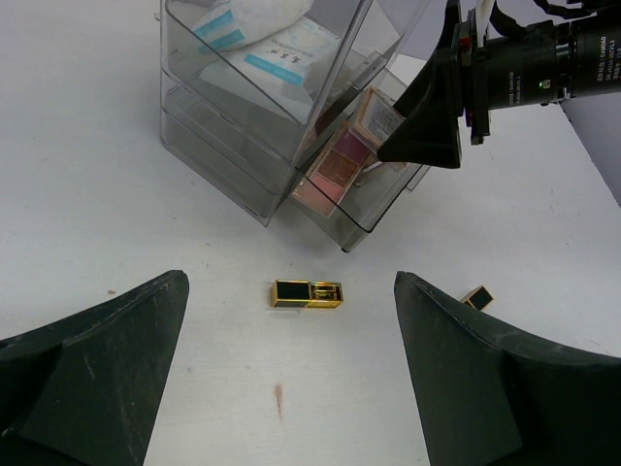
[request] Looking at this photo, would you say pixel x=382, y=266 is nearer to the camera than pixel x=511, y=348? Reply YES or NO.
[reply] NO
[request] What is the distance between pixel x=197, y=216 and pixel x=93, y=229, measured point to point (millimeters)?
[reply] 105 millimeters
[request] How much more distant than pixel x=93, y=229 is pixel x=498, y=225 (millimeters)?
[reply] 193 millimeters
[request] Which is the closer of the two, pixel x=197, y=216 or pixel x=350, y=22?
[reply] Pixel x=350, y=22
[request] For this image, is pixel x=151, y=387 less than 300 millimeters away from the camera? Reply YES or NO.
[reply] YES
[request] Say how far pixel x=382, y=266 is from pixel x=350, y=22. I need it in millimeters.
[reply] 299 millimeters
